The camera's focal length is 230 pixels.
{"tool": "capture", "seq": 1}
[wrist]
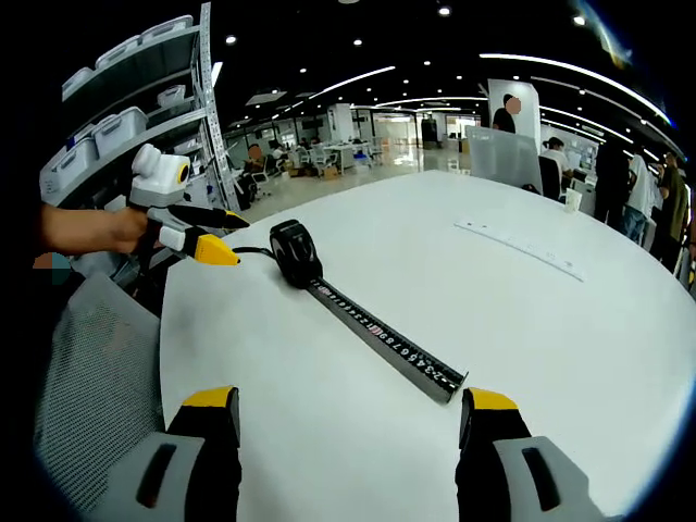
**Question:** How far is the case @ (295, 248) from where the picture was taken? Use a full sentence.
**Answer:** In this image, the depth of the case @ (295, 248) is roughly 296 millimeters.

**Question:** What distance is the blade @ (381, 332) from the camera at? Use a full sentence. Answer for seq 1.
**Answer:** The distance from the camera to the blade @ (381, 332) is 227 millimeters.

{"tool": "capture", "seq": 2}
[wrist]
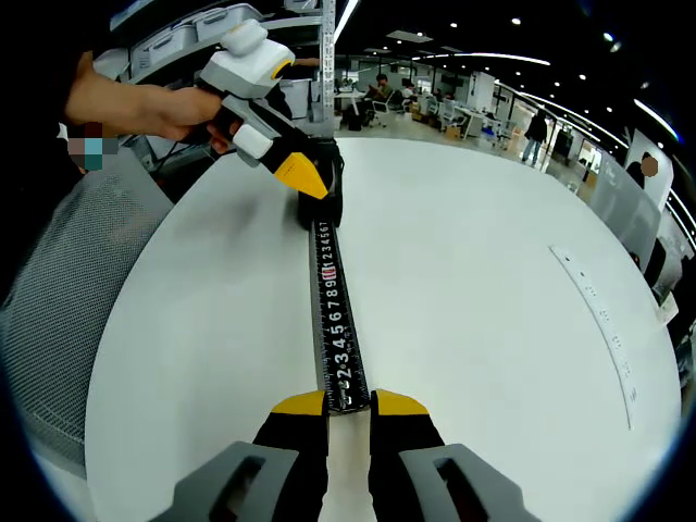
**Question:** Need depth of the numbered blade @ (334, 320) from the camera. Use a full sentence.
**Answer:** The depth of the numbered blade @ (334, 320) is 145 millimeters.

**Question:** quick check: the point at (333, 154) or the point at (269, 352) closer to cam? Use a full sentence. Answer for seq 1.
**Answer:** Between the point at (333, 154) and the point at (269, 352), the one that comes first in depth is the point at (269, 352).

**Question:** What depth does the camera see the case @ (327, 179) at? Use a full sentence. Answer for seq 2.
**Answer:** From the lens, the case @ (327, 179) is about 205 millimeters away.

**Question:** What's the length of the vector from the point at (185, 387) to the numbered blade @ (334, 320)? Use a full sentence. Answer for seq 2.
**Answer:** The distance from the point at (185, 387) to the numbered blade @ (334, 320) is 123 millimeters.

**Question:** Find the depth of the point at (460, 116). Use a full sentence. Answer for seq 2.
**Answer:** The point at (460, 116) has a depth from the camera of 3411 millimeters.

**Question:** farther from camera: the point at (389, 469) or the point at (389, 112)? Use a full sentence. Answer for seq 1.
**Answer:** Comparing the point at (389, 469) with the point at (389, 112), the object at greater depth is the point at (389, 112).

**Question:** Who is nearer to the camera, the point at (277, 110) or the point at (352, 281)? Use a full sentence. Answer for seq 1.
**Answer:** Looking at the point at (277, 110) and the point at (352, 281), what sits nearer the lens is the point at (352, 281).

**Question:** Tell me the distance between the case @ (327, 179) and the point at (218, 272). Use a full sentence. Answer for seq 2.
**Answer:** The direct distance between the case @ (327, 179) and the point at (218, 272) works out to 138 millimeters.

